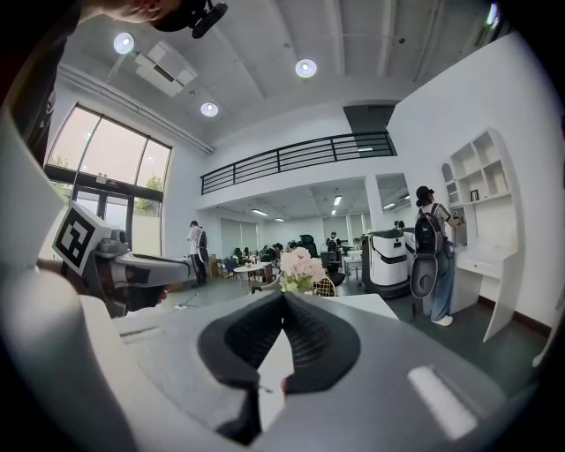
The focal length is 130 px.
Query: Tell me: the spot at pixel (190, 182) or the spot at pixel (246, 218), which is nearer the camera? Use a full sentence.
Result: Between the spot at pixel (190, 182) and the spot at pixel (246, 218), the one closer to the camera is the spot at pixel (190, 182).
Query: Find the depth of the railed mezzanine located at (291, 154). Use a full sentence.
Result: The distance from the camera to the railed mezzanine located at (291, 154) is 3.61 m.
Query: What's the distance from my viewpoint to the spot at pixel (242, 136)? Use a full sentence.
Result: The spot at pixel (242, 136) appears at a camera distance of 4.23 m.
